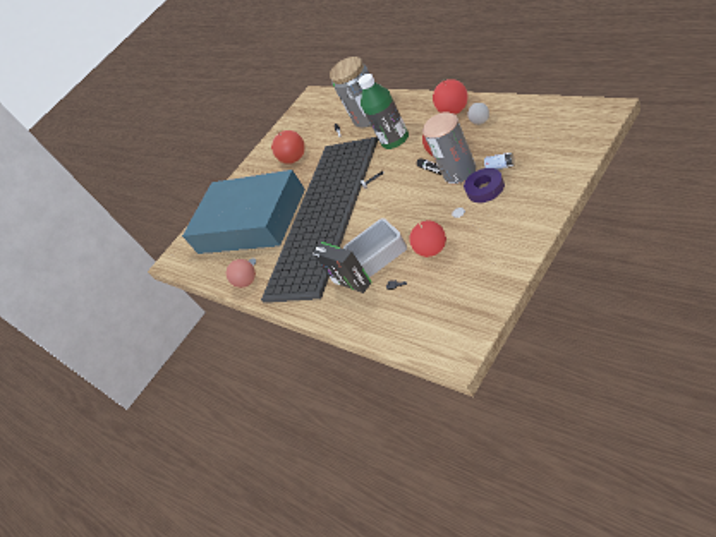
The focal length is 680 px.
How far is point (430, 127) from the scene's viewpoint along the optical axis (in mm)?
1228

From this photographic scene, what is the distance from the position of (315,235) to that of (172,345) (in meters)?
1.648

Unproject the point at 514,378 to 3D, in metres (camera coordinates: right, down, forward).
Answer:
(0.475, 0.333, 2.034)

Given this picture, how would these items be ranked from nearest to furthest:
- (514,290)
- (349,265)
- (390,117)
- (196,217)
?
(514,290)
(349,265)
(390,117)
(196,217)

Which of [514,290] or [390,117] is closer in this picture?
[514,290]

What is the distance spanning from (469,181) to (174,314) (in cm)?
183.2

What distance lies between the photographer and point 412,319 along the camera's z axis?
43.83 inches

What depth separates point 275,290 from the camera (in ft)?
4.219

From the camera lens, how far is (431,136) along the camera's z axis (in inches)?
47.78

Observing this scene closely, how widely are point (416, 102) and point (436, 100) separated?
0.131 metres

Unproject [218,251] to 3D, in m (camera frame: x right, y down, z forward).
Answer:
(-0.298, -0.037, 1.476)

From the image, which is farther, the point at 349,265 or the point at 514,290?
the point at 349,265

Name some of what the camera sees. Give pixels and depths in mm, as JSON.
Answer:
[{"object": "keyboard", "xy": [320, 222], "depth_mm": 1365}, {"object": "jar", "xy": [351, 88], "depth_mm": 1471}, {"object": "box", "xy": [342, 266], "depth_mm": 1162}, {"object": "can", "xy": [449, 148], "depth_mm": 1224}]

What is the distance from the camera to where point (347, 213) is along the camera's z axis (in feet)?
4.435

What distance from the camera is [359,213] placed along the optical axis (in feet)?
4.453

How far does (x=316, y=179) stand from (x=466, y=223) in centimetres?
39.9

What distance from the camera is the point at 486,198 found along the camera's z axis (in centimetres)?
121.5

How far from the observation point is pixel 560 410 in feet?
6.225
